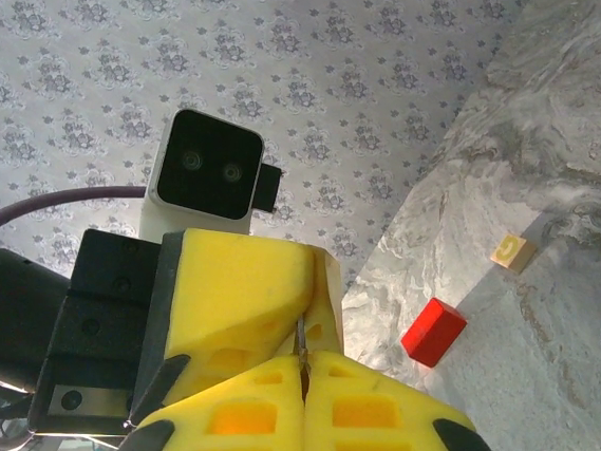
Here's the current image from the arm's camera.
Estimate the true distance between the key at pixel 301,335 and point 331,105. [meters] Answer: 0.604 meters
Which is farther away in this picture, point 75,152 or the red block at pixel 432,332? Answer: point 75,152
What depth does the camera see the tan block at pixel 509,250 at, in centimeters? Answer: 37.8 centimeters
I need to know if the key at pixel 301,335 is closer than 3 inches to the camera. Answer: no
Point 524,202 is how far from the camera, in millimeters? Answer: 412 millimeters
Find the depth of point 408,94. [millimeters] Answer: 672 millimeters
